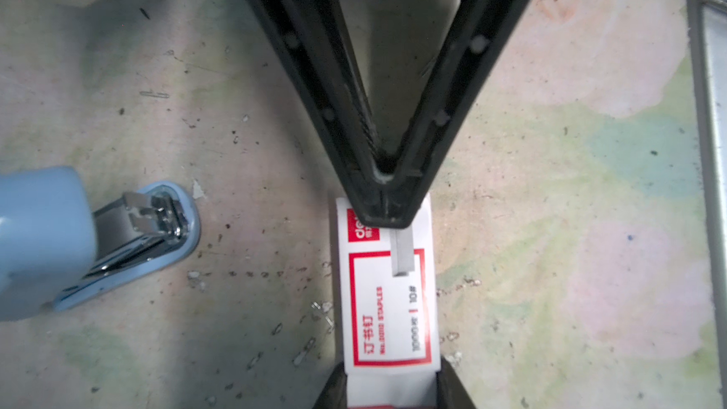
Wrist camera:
Question: In a vertically flipped version of this photo, is the open stapler seen at (63, 241) on the right or left?
Answer: left

Question: If the staples seen at (401, 256) were shoved sideways into the open stapler seen at (63, 241), which side of the staples seen at (401, 256) would take the hit, right or left, as the camera sees it?
Answer: left

